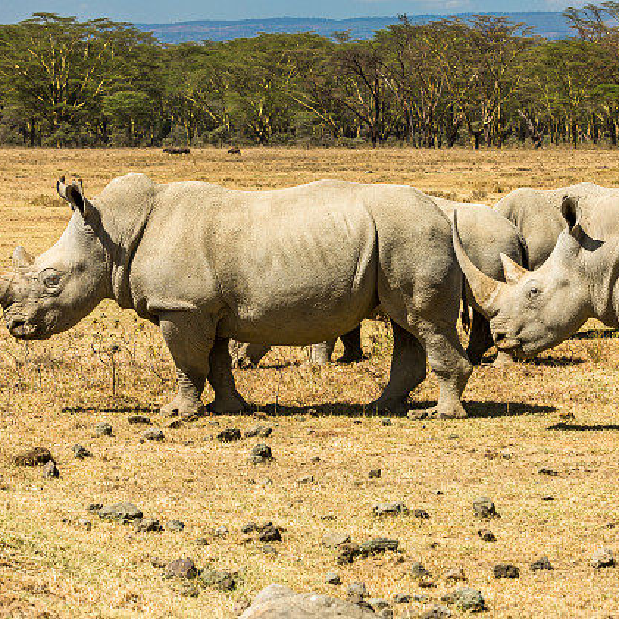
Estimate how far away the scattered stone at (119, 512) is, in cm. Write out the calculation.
Edge pixels: (93, 513), (140, 510)
True size ~ 27.2 cm
Size in pixels = sqrt((140 - 93)**2 + (513 - 510)**2) = 47 px
Focal length ~ 2300 px
Distance from the camera = focal length * true size / size in pixels = 2300 * 27.2 / 47 = 1331.1 cm
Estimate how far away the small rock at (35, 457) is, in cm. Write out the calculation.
Edge pixels: (12, 459), (52, 454)
True size ~ 26.8 cm
Size in pixels = sqrt((52 - 12)**2 + (459 - 454)**2) = 40 px
Distance from the camera = focal length * true size / size in pixels = 2300 * 26.8 / 40 = 1541.0 cm
